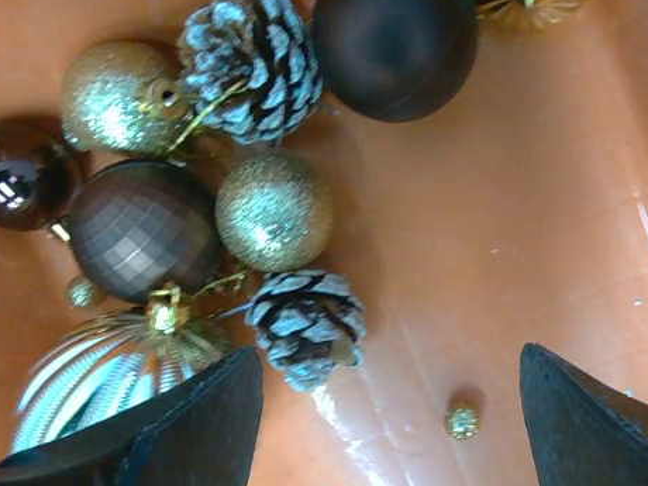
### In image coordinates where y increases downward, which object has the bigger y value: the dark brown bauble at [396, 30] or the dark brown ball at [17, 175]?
the dark brown ball

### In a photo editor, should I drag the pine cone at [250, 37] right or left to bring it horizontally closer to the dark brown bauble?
right

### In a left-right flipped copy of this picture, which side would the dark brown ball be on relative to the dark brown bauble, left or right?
right

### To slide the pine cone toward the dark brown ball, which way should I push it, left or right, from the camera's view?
left

